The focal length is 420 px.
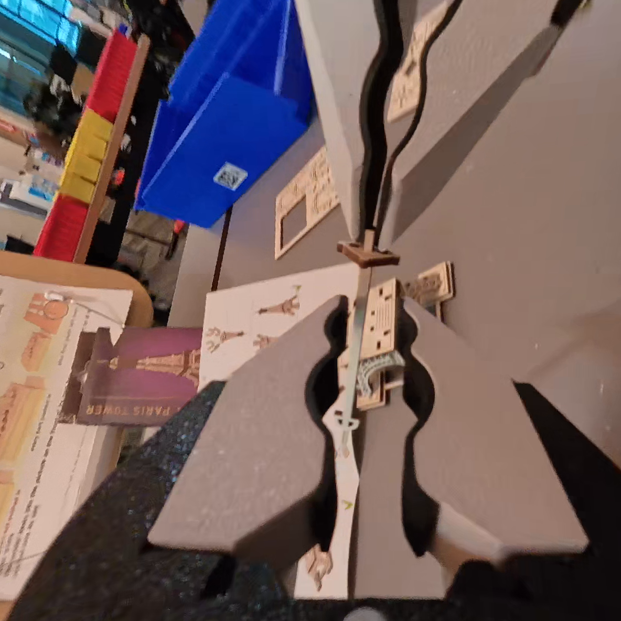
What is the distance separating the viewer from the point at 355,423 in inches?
9.59

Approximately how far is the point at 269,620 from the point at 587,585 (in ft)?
0.14

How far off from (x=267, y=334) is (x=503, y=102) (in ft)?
0.95

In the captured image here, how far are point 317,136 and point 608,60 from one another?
12.31 inches

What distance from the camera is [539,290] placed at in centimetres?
21.1

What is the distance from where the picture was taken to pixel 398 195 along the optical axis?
111 millimetres

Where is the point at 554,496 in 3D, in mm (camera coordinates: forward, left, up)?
(63, -41, -31)

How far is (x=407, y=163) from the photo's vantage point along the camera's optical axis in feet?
0.35

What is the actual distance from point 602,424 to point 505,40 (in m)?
0.16

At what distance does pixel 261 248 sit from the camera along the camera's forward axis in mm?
515

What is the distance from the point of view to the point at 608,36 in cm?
22.6

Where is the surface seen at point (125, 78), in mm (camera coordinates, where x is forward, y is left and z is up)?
(2112, 794, 1017)

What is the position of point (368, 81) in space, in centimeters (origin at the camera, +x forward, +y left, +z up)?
(10.3, -1.5, 5.3)

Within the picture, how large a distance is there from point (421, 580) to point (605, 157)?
0.24 metres

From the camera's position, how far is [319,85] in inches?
4.42

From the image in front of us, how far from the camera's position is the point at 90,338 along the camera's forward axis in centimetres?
45.6

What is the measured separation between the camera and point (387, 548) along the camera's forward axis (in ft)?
0.77

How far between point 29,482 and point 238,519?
1.411 ft
